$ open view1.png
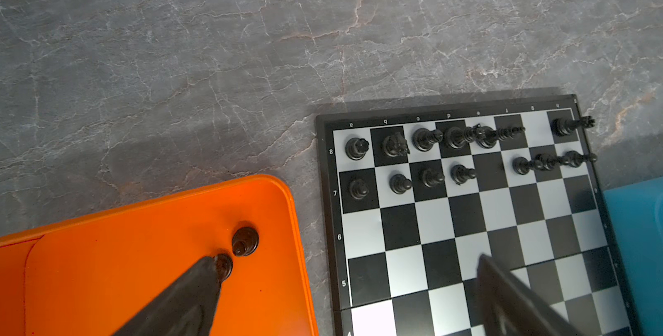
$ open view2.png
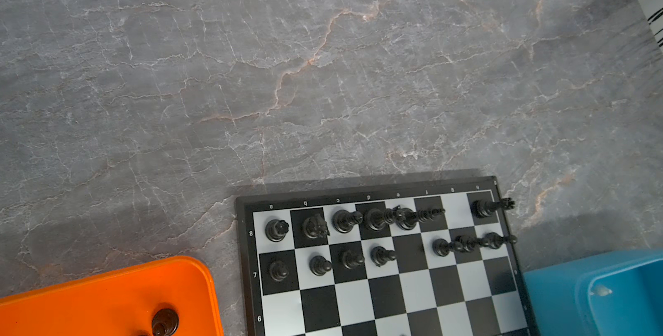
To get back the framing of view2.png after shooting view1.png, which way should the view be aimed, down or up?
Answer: up
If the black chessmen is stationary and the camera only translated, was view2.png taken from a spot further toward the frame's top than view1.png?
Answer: yes
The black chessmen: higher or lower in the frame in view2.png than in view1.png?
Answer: lower
